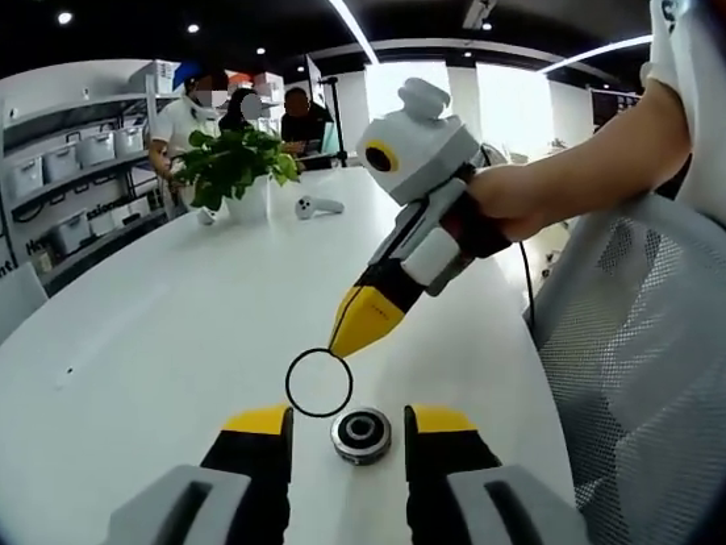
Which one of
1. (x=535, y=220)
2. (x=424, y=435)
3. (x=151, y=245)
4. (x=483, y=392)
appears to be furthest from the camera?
(x=151, y=245)

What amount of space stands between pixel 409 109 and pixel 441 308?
22.1cm

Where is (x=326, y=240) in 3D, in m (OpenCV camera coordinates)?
(-0.072, -0.065, 0.550)

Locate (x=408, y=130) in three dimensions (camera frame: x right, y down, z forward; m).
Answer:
(0.030, -0.093, 0.164)

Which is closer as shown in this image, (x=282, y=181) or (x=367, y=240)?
(x=367, y=240)

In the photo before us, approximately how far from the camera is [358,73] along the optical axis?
4.59 m

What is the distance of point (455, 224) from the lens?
0.16 meters

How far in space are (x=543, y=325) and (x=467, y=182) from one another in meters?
0.20

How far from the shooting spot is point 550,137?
424.6 cm

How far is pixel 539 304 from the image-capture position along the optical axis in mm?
272

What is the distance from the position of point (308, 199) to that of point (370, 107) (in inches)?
203.40

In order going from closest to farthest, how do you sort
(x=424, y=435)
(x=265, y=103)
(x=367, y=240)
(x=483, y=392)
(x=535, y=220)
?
(x=424, y=435) < (x=535, y=220) < (x=483, y=392) < (x=367, y=240) < (x=265, y=103)

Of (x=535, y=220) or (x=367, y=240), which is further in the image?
(x=367, y=240)

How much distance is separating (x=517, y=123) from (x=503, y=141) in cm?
55.7

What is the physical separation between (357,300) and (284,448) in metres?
0.10

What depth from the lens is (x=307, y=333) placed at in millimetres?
293

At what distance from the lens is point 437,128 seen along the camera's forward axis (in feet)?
0.53

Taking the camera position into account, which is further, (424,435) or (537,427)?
(537,427)

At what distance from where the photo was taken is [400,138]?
167mm

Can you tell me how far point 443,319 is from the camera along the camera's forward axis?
0.972 feet

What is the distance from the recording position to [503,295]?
1.069ft

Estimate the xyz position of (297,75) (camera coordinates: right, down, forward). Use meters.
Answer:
(-1.265, -3.934, 4.411)

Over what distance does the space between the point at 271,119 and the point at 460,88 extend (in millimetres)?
3686
